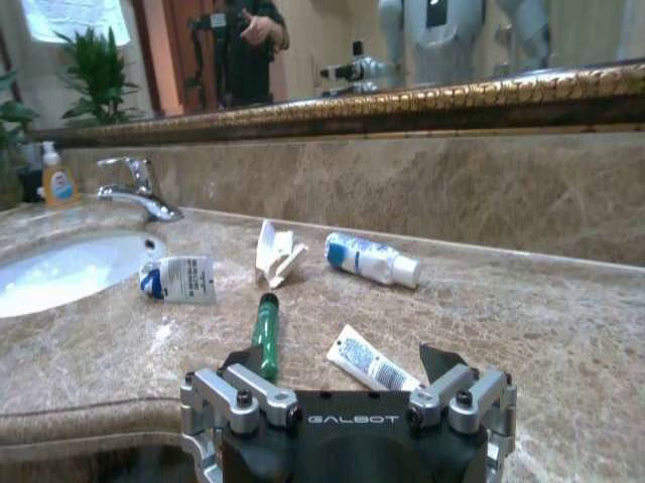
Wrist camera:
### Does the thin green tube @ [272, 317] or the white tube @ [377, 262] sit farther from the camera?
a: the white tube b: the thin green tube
a

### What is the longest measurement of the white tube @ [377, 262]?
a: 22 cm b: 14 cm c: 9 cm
b

